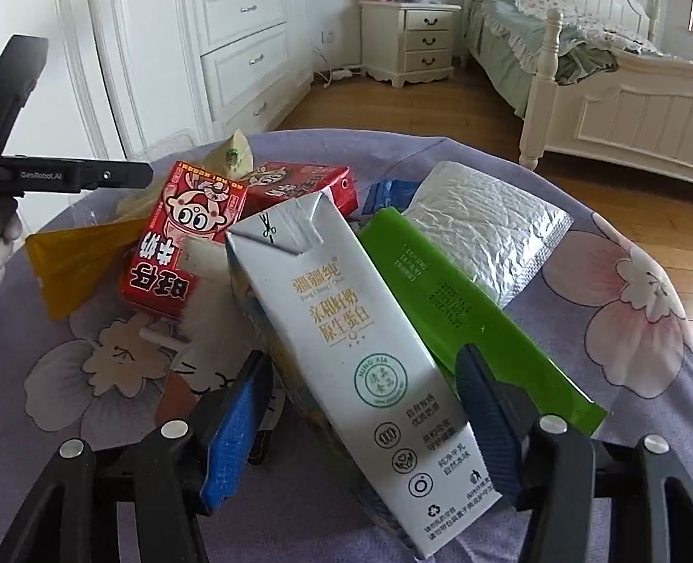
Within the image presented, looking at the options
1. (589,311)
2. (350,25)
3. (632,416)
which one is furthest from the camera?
(350,25)

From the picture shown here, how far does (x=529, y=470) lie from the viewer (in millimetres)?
66

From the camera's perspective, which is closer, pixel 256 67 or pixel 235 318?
pixel 235 318

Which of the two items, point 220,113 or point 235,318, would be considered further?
point 220,113

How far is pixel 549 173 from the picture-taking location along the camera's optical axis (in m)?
1.36

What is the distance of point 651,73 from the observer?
0.87m

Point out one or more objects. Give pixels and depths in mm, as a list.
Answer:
- green wrapper [464, 307]: 164 mm
- white milk carton [361, 343]: 102 mm
- table [646, 392]: 146 mm
- silver padded pouch [488, 228]: 199 mm

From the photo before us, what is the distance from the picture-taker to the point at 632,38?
1823 millimetres

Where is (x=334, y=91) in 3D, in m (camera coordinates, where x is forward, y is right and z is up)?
(2.174, -0.084, 1.217)

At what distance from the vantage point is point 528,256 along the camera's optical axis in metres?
0.20

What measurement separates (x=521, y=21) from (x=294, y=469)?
6.531 ft

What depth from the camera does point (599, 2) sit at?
1902mm

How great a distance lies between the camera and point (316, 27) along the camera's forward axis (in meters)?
2.06

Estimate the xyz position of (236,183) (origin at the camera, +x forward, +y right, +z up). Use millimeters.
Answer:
(213, -67, 58)

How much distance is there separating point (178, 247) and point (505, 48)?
1914mm

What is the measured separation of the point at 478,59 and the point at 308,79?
115.8cm

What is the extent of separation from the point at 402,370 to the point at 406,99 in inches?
88.15

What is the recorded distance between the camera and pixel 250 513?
5.24 inches
